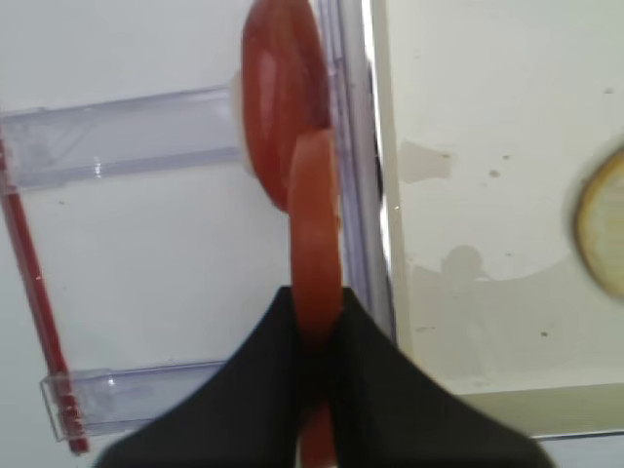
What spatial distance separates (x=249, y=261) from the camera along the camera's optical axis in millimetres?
241

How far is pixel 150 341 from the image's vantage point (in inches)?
10.15

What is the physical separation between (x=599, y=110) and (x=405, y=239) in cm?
9.9

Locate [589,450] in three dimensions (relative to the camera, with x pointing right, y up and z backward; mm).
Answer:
(141, -123, -246)

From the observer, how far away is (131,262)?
0.25 meters

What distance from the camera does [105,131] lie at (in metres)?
0.23

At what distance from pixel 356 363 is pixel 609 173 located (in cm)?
17.6

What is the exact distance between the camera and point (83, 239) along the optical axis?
245 millimetres

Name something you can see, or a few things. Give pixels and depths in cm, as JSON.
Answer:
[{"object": "tray", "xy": [487, 195], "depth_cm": 22.1}, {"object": "tomato slice", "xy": [314, 224], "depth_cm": 10.0}]

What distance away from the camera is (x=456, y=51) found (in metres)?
0.20

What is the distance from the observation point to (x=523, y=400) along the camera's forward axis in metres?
0.24

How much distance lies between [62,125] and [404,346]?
0.20 meters

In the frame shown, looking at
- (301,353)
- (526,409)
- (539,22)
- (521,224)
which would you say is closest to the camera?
(301,353)

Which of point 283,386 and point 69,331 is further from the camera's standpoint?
point 69,331

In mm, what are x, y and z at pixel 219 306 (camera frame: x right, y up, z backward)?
(-49, -50, -249)

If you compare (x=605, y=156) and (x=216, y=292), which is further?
(x=216, y=292)

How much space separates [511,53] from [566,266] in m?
0.10

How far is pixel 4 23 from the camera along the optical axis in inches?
8.64
